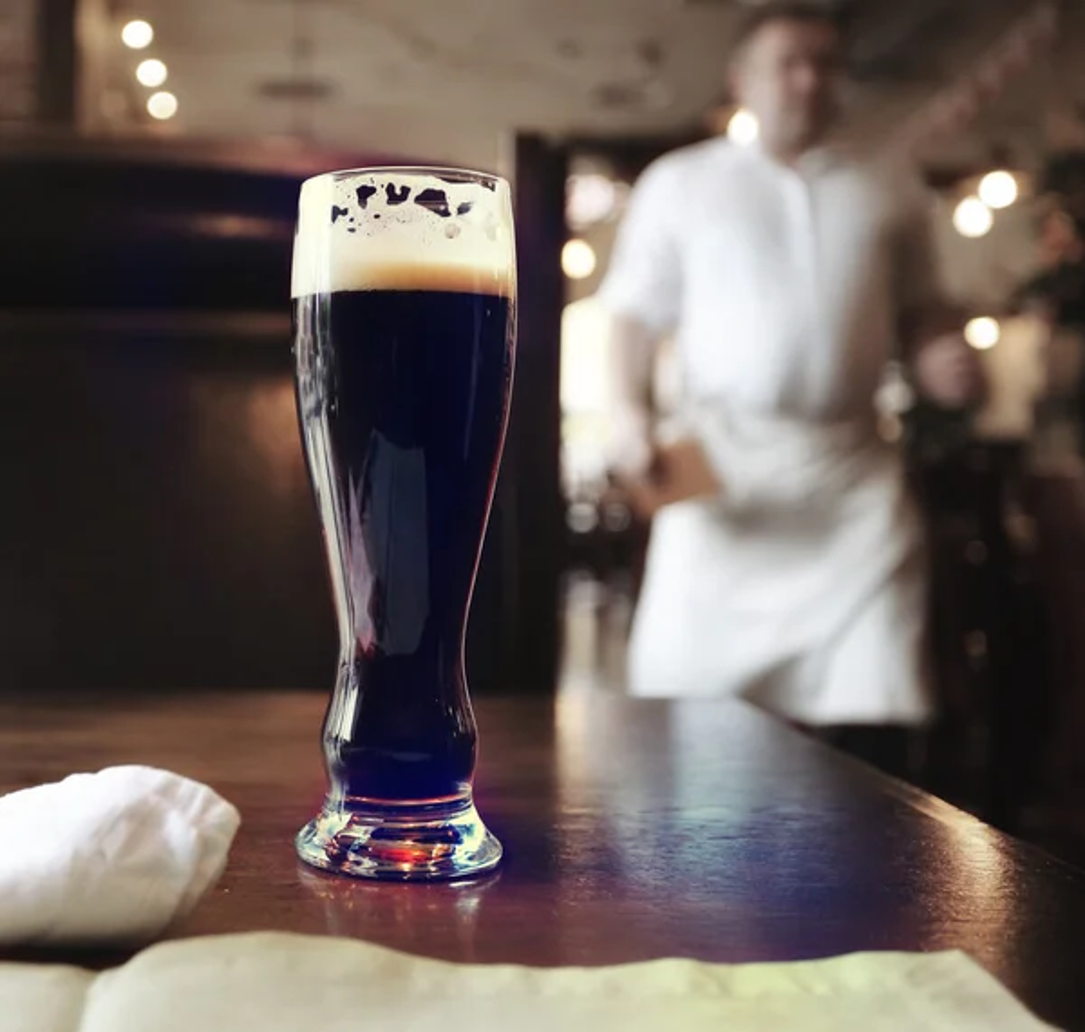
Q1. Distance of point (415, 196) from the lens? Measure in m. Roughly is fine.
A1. 0.67 m.

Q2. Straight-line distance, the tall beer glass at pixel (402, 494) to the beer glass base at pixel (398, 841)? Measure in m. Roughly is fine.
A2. 0.11 m.

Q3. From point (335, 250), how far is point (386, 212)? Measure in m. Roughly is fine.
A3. 0.02 m.

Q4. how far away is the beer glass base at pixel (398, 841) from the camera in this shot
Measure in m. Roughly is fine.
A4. 0.66 m.

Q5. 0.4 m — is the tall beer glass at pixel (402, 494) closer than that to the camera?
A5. No.

